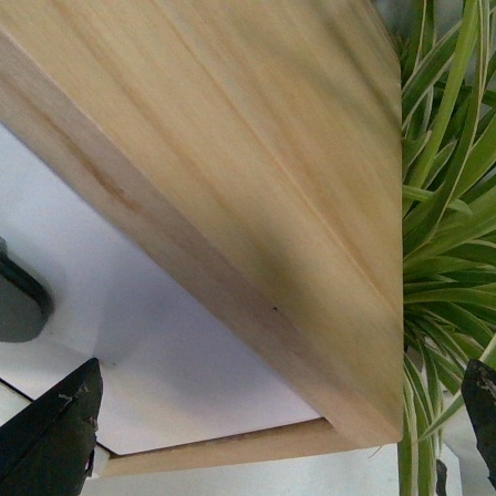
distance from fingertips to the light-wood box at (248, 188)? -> 4.3 centimeters.
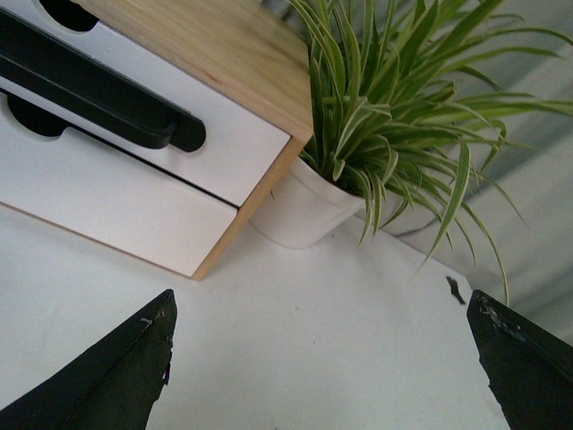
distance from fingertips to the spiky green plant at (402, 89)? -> 33.8 centimeters.
